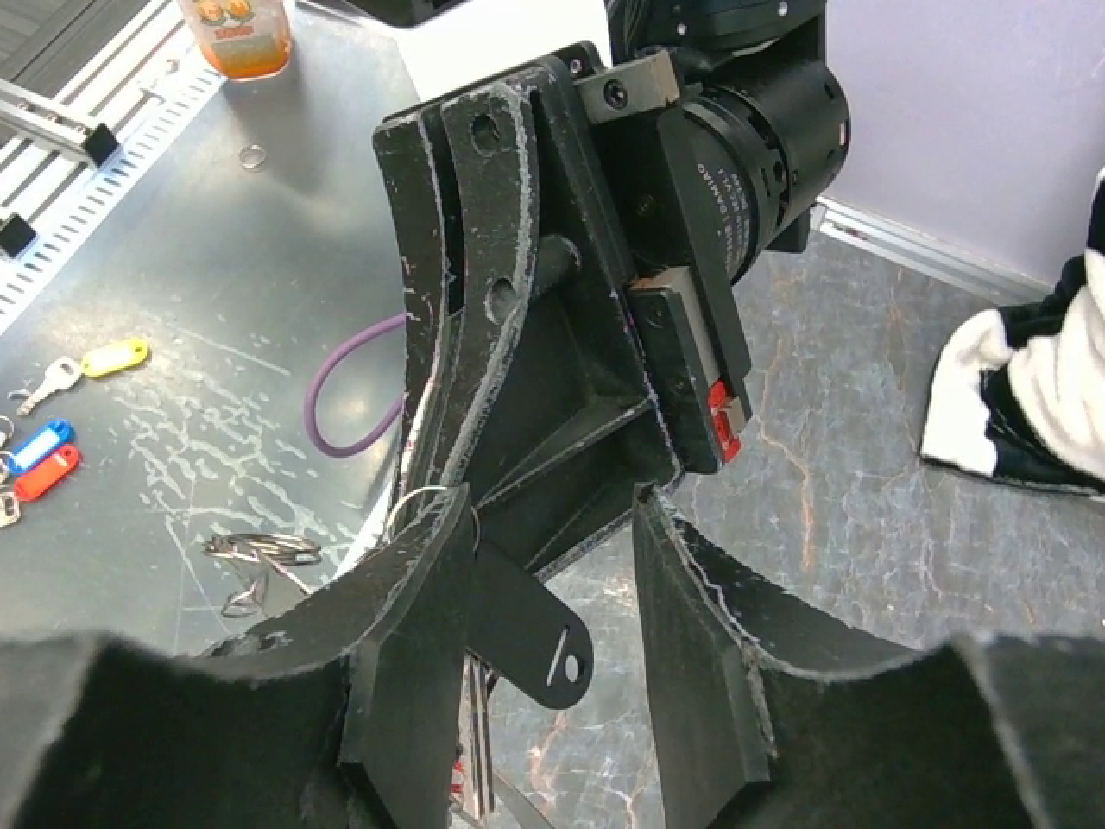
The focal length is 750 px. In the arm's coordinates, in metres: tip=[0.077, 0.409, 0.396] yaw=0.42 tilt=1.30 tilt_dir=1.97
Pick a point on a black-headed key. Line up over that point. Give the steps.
Black-headed key: at (534, 636)
Going straight down, the gripper lands at: (548, 532)
Error right in the picture ≈ -0.003 m
Error up in the picture ≈ -0.023 m
Picture right, in the arm's axes = (cos(yaw), sin(yaw)) = (cos(0.42), sin(0.42)) = (0.913, 0.408)
Picture up, in the arm's axes = (-sin(yaw), cos(yaw)) = (-0.408, 0.913)
Move = error right × picture right + error up × picture up = -0.003 × (0.913, 0.408) + (-0.023) × (-0.408, 0.913) = (0.007, -0.022) m
Goal = tip + move = (0.077, 0.409) + (0.007, -0.022) = (0.084, 0.387) m
Distance to move = √(0.007² + (-0.022)²) = 0.023 m
Lined up already (within 0.02 m)? 0.023 ≥ 0.02, so no
